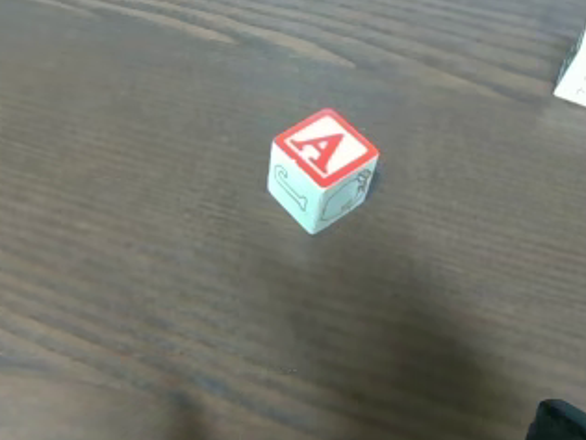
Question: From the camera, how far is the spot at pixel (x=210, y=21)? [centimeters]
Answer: Around 30.9 cm.

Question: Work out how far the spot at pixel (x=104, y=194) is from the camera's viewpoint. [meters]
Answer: I'd say 0.241 m.

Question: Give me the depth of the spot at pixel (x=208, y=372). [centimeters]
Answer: Its depth is about 20.5 cm.

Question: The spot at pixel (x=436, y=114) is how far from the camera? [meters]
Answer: Somewhere near 0.285 m.

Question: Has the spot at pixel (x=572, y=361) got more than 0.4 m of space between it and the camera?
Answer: No.

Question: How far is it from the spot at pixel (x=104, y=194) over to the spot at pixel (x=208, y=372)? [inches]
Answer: They're about 3.4 in apart.

